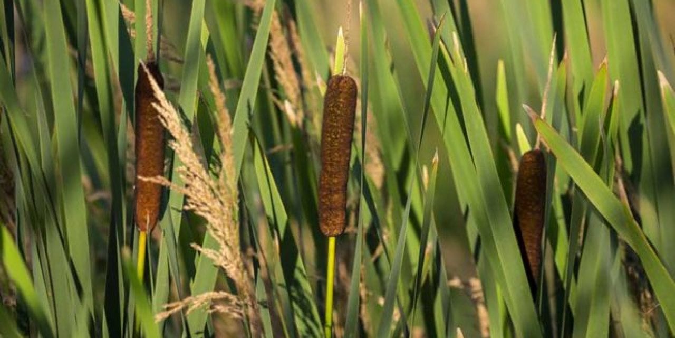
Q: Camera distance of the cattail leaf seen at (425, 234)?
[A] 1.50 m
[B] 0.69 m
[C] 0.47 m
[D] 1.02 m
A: [A] 1.50 m
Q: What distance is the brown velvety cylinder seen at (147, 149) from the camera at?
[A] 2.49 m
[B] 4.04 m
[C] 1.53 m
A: [C] 1.53 m
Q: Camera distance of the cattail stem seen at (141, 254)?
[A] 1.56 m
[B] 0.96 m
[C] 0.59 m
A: [A] 1.56 m
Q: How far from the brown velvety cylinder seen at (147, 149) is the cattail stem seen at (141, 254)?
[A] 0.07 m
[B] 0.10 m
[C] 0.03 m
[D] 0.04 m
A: [B] 0.10 m
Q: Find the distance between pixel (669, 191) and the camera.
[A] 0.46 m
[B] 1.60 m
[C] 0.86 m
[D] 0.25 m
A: [B] 1.60 m
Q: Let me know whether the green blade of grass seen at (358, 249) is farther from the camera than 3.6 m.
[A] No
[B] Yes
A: [A] No
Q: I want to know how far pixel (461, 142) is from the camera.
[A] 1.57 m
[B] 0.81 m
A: [A] 1.57 m
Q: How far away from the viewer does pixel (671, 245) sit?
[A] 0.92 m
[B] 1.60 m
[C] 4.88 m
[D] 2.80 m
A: [B] 1.60 m
